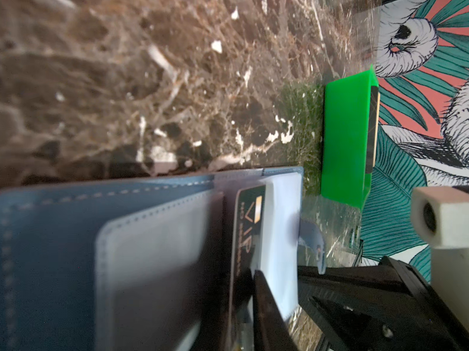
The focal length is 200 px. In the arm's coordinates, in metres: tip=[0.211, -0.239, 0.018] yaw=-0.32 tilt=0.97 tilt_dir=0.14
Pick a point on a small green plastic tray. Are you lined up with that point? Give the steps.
Small green plastic tray: at (352, 93)
Spot straight below the gripper: (238, 283)
Gap right in the image ≈ 0.142 m
Gap up in the image ≈ 0.107 m
Image right, in the arm's axes = (cos(yaw), sin(yaw)) = (cos(-0.32), sin(-0.32)) = (0.949, -0.315)
Image up, in the arm's axes = (-sin(yaw), cos(yaw)) = (0.315, 0.949)
Move = gap right × image right + gap up × image up = 0.142 × (0.949, -0.315) + 0.107 × (0.315, 0.949) = (0.168, 0.057) m
Target = tip + move = (0.211, -0.239) + (0.168, 0.057) = (0.379, -0.182) m
Length of the move = √(0.168² + 0.057²) = 0.177 m
Lined up (within 0.02 m)? 0.177 ≥ 0.02, so no
